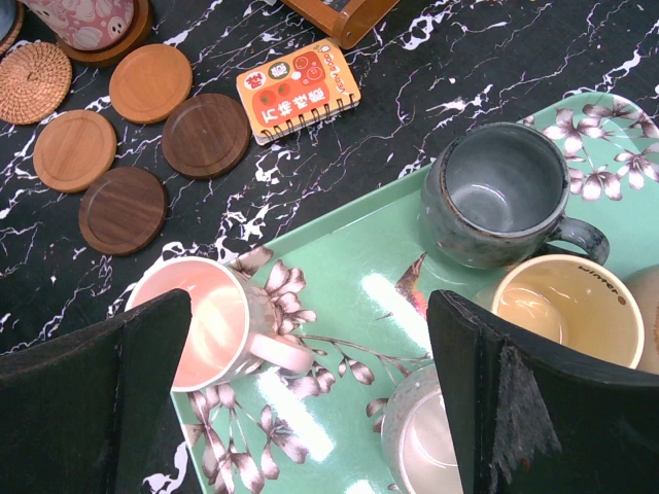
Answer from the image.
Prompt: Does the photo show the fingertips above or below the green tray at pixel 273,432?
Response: Above

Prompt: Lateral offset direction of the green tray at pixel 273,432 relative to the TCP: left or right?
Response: Left

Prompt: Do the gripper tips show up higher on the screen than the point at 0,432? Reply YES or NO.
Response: YES

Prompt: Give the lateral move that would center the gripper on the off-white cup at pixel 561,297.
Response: 174 millimetres to the right

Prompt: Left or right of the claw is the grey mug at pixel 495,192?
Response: Right

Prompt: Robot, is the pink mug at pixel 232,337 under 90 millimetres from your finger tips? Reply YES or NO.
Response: NO

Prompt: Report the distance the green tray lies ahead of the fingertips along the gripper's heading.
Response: 12 millimetres

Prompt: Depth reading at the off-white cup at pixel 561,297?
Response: 286 millimetres

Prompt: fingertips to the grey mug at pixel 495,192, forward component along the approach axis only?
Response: 167 millimetres

